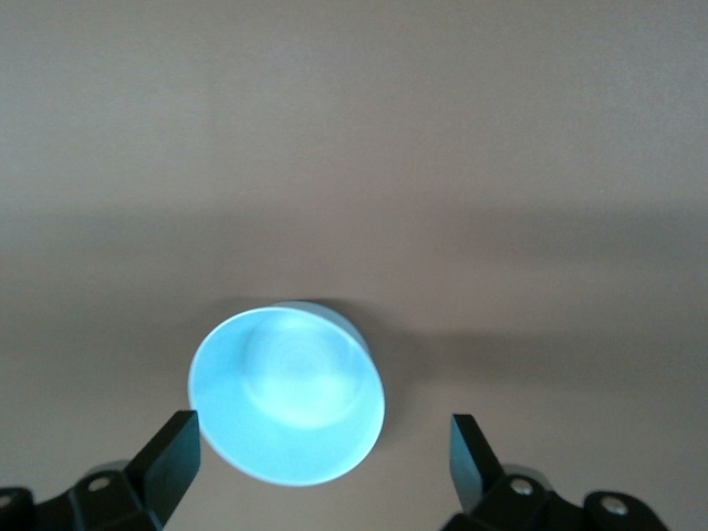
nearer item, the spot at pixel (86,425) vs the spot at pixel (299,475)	The spot at pixel (299,475)
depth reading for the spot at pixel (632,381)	270 mm
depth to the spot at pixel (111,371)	317 mm
